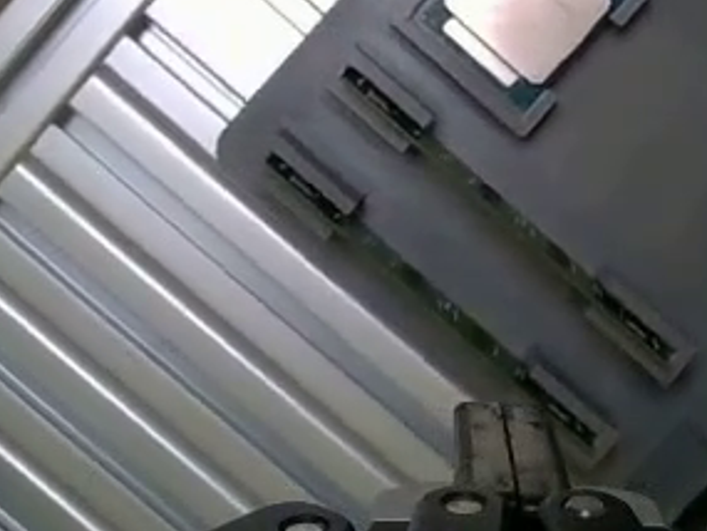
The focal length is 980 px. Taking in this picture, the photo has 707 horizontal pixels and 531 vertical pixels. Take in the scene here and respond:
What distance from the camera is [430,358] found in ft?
1.110

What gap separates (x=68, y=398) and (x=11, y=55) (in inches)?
4.72

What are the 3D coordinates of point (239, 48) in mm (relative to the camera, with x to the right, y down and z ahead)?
(-39, -74, 330)

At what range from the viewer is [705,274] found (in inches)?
12.53

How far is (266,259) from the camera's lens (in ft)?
1.115

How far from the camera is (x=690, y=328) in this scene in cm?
32.1

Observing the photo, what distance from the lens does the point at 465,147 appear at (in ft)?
1.047

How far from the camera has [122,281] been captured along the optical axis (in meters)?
0.346

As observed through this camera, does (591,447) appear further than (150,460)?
No

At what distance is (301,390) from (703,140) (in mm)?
160

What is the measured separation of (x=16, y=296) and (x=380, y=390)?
0.429 ft

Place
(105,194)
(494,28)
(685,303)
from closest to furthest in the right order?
(494,28) < (685,303) < (105,194)

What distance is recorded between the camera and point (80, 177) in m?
0.342

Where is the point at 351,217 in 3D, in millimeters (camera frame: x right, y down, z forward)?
(0, -16, 325)

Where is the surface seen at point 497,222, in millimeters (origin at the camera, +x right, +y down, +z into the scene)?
(48, -15, 322)

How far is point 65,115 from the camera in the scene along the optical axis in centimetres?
34.2

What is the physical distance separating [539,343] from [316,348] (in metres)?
0.076

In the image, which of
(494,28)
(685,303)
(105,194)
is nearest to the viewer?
(494,28)

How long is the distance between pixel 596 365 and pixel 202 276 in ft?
0.450

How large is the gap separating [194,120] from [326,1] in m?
0.061

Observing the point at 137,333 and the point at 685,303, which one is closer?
the point at 685,303

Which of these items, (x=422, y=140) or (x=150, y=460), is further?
(x=150, y=460)

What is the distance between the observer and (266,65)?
0.329 meters
